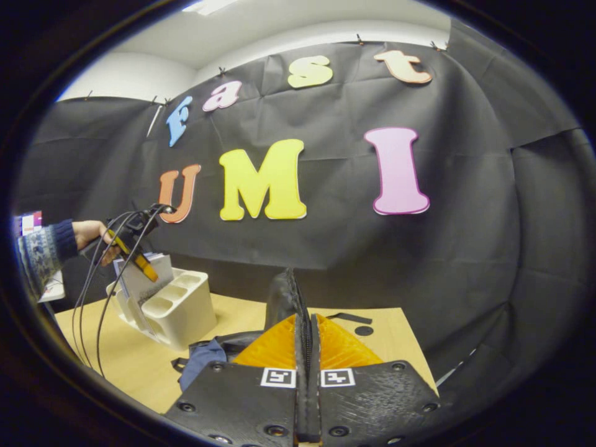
Can you tell how far the point at <302, 282> is from the camera? No need to be exact.
0.63 meters.
How far does the point at <360, 219> lie from the point of view of this shot? No need to be exact.
0.55 meters.
closer to camera: the point at <181, 308> or the point at <376, 164>?
The point at <181, 308>.
Let me check the distance from the point at <300, 123> to the point at <231, 163>. No need to be exact.
0.30 meters.
What's farther from the viewpoint: the point at <365, 280> or the point at <231, 163>?
The point at <231, 163>.
Say the depth of the point at <300, 123>. No need to be exact.
0.64 meters.
How distant is the point at <302, 282> from the point at <181, 308>? No need to be exact.
0.38 meters.
